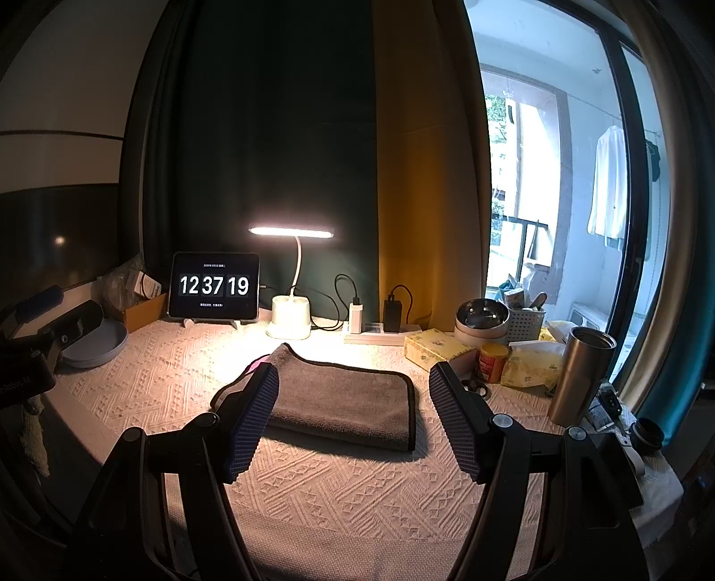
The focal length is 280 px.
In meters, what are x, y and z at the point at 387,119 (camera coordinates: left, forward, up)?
(-0.076, 0.543, 0.397)

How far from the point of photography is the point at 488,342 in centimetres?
49.7

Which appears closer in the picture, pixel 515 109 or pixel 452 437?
pixel 452 437

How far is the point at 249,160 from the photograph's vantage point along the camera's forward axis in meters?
0.62

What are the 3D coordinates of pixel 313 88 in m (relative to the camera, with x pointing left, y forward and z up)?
(0.100, 0.527, 0.489)

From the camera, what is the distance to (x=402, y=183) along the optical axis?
1.939ft

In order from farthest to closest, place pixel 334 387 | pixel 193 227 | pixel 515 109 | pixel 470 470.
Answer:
pixel 515 109 > pixel 193 227 > pixel 334 387 > pixel 470 470

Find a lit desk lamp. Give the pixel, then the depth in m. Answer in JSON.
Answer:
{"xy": [290, 309], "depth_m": 0.641}

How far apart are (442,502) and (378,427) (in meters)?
0.13

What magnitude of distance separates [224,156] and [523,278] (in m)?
2.40

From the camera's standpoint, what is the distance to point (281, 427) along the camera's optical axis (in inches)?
13.43

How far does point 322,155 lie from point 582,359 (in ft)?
2.13

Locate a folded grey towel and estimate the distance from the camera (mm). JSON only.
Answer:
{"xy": [344, 402], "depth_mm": 398}

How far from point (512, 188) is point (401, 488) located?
2.54 meters

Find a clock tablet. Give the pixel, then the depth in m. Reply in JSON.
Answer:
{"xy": [214, 286], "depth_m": 0.643}

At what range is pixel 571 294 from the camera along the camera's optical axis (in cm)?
191.7

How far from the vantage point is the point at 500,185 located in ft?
6.87

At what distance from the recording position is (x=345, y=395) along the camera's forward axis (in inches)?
16.46

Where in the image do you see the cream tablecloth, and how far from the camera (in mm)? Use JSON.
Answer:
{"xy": [357, 491], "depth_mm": 250}

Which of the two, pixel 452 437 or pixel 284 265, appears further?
pixel 284 265

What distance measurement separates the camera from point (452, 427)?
0.281ft
